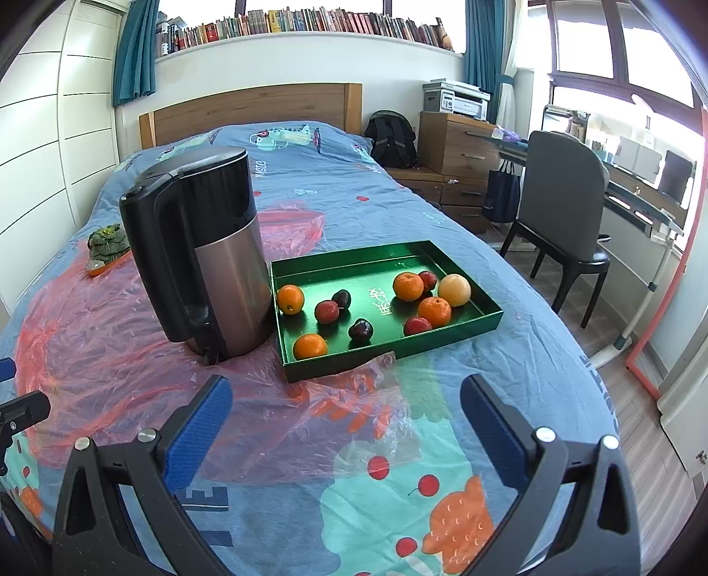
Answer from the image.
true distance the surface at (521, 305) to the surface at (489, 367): 0.150 metres
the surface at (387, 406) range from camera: 0.252 metres
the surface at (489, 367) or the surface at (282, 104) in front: the surface at (489, 367)
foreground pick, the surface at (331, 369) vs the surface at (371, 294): the surface at (331, 369)
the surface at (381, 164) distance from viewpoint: 1.579 metres
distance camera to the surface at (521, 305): 0.369 metres
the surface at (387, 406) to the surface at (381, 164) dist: 1.643 metres
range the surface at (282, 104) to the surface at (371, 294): 1.630 metres
